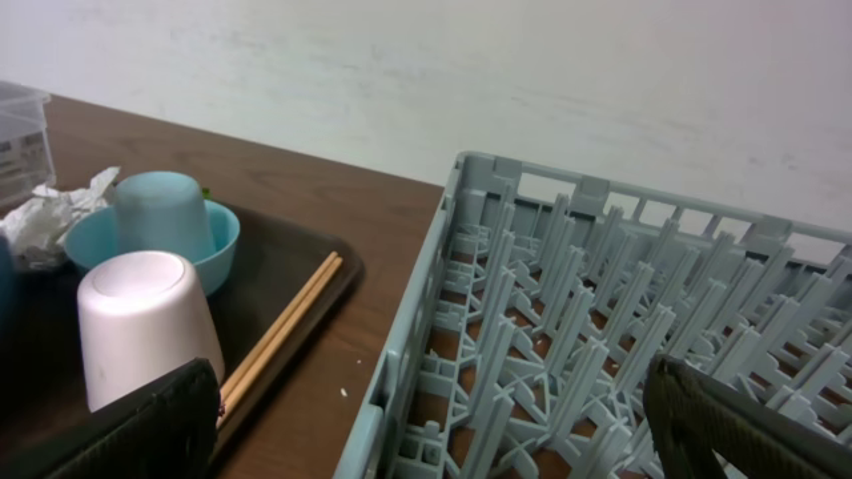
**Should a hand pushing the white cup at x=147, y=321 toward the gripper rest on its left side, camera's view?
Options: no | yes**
yes

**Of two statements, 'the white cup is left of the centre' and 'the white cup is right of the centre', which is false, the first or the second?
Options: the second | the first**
the second

